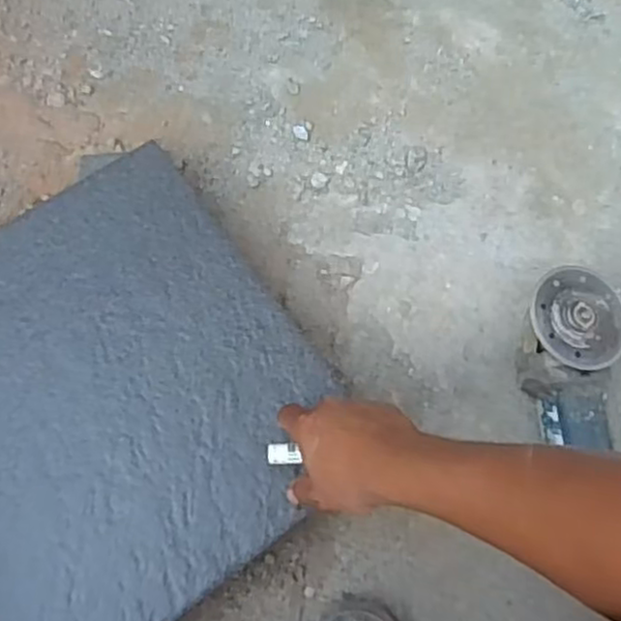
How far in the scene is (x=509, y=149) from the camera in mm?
825

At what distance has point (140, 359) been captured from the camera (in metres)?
0.662

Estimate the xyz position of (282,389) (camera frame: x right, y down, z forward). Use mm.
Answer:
(-27, 68, 664)

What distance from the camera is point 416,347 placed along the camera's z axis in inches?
29.80

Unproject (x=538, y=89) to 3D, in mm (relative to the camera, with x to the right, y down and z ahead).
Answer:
(280, -275, 848)

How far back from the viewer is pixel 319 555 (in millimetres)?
711

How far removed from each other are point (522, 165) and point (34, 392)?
0.584m

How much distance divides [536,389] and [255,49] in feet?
1.673

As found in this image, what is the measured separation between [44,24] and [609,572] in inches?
35.37

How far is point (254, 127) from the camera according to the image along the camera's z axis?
2.675 ft

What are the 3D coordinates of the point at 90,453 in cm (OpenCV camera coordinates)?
(-19.7, 12.2, 63.5)

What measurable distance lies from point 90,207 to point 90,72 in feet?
0.863

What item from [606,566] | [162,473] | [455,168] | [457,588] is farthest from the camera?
[455,168]

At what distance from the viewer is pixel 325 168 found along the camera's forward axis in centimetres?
80.6

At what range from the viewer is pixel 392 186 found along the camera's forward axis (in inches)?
31.50

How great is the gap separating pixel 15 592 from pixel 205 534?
0.159 metres

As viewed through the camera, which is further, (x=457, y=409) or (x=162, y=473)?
(x=457, y=409)

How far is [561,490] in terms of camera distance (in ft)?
1.284

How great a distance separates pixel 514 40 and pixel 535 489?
65.1cm

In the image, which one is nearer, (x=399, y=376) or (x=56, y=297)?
(x=56, y=297)

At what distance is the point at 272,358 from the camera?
2.201 ft

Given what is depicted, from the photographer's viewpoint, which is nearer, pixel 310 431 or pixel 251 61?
pixel 310 431

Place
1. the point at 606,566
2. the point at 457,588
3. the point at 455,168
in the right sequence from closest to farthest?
the point at 606,566 < the point at 457,588 < the point at 455,168
